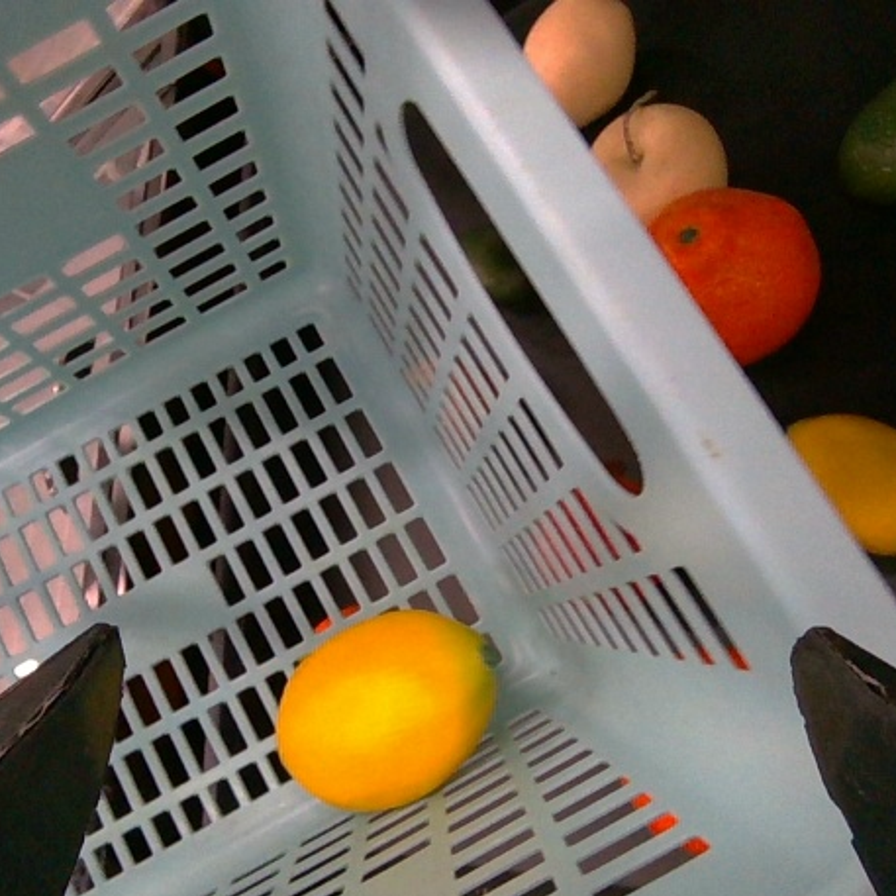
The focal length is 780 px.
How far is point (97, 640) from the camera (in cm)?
9.3
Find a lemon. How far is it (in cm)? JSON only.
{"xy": [385, 708], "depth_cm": 26.8}
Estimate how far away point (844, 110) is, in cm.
45.3
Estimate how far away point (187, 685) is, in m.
0.32
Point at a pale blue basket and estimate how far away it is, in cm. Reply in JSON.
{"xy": [155, 257], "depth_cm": 29.4}
